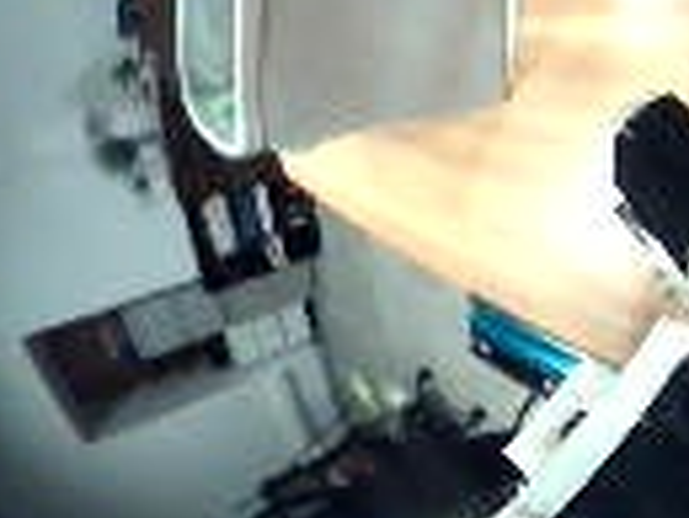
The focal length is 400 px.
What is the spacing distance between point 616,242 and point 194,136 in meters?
2.367

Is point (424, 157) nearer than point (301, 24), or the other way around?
point (301, 24)

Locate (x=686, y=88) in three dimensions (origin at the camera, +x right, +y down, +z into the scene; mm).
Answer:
(146, -70, 122)

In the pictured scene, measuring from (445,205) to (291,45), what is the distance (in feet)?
0.660

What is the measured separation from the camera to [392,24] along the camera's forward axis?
0.542 feet

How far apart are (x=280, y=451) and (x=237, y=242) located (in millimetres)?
2213

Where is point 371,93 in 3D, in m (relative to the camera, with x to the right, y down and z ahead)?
(0.008, -0.073, 0.177)

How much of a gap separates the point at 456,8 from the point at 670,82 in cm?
11.6

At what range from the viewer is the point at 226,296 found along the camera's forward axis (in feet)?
9.685

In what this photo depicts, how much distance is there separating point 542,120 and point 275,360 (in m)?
3.580

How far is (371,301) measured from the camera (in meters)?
2.535

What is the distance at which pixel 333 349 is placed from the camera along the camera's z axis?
364.0cm

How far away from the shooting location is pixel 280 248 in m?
2.855

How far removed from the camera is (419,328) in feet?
7.025

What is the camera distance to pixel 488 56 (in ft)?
0.641

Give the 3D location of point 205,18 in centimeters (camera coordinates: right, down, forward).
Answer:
(-13.6, -18.8, 32.5)

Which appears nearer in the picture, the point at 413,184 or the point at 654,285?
the point at 654,285

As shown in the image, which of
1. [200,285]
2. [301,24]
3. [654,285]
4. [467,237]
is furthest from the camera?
[200,285]

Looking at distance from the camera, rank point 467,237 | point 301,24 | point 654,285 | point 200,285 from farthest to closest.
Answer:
point 200,285 → point 467,237 → point 654,285 → point 301,24

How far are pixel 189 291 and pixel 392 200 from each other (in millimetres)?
2719

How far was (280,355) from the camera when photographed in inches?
142.56

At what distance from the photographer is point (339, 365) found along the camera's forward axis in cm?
367.6
